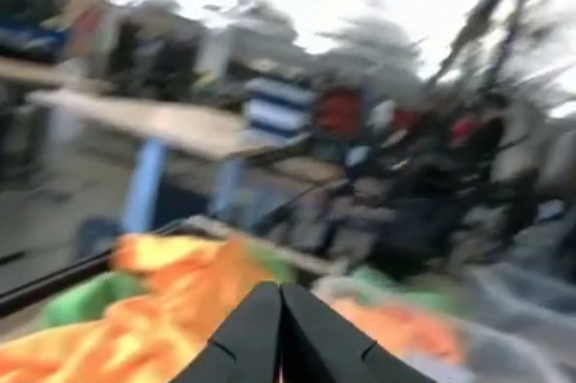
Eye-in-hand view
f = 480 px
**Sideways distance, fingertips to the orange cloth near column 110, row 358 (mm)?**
Approximately 123 millimeters left.

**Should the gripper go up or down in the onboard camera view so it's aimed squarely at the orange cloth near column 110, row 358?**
The answer is down.

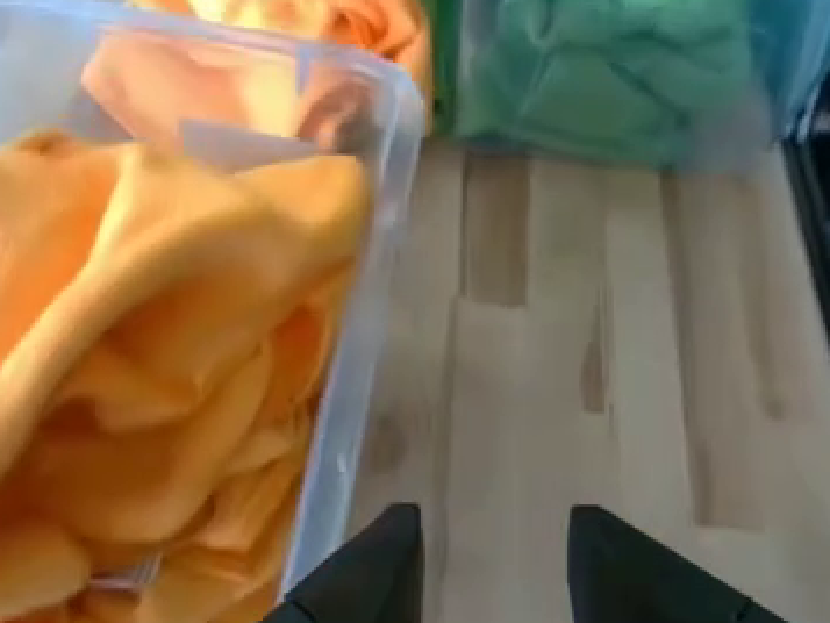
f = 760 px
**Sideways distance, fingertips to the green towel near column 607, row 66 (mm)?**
Approximately 90 millimeters right.

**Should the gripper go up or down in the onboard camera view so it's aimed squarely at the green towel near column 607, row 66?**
The answer is up.

